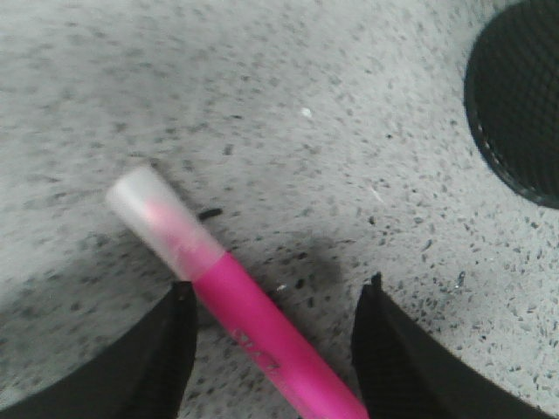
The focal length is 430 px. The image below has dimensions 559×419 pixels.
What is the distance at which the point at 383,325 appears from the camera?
93mm

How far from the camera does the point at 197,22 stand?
5.44 inches

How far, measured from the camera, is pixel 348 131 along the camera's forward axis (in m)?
0.145

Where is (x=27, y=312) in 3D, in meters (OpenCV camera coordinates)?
(-0.071, 0.034, 0.122)

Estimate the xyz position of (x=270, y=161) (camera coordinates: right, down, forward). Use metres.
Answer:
(-0.003, -0.010, 0.139)

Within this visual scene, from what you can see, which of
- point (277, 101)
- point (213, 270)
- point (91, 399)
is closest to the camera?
point (91, 399)

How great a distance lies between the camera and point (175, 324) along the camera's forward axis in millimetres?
90

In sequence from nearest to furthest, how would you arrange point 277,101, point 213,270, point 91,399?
point 91,399 → point 213,270 → point 277,101

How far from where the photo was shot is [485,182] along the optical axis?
153mm

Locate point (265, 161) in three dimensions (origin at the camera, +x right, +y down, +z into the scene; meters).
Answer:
(-0.005, -0.010, 0.139)

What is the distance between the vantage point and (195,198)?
0.438 ft

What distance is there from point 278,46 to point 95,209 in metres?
0.077

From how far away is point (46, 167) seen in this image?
0.412 ft

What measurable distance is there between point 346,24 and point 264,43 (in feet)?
0.098

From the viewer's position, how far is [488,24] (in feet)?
0.514

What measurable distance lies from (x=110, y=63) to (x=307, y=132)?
64mm

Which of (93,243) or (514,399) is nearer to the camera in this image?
(514,399)

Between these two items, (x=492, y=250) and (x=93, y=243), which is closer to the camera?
(x=93, y=243)

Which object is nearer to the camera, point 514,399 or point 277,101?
point 514,399

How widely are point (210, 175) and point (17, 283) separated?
0.062 m

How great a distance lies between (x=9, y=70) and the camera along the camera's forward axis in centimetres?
12.6

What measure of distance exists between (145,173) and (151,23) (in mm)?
48
